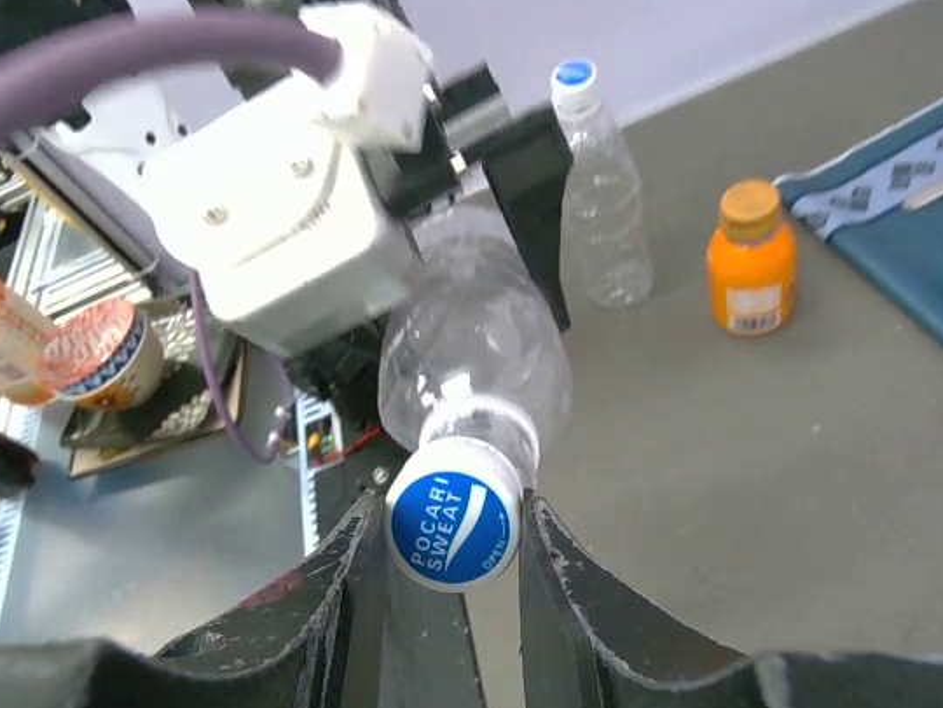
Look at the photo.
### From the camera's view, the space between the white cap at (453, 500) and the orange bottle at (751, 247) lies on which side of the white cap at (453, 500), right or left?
right

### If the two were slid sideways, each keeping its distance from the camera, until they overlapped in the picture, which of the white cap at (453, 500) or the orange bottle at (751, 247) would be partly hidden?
the orange bottle

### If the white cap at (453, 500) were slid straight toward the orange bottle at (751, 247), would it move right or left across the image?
right

